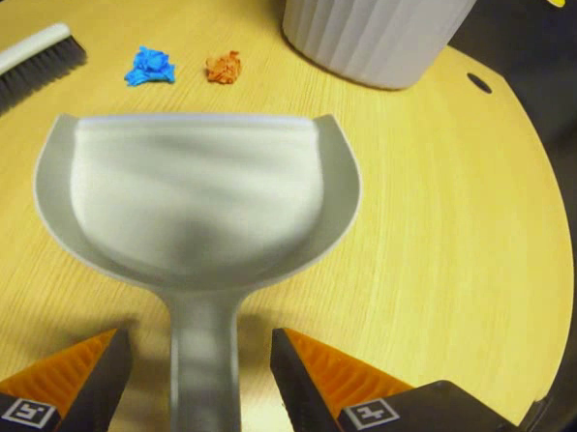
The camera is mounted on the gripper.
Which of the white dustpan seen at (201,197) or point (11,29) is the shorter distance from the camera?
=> The white dustpan seen at (201,197)
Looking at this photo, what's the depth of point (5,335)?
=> Around 4.8 inches
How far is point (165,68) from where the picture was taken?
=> Around 9.2 inches
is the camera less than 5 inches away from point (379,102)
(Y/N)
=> N
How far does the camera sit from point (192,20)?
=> Around 11.9 inches
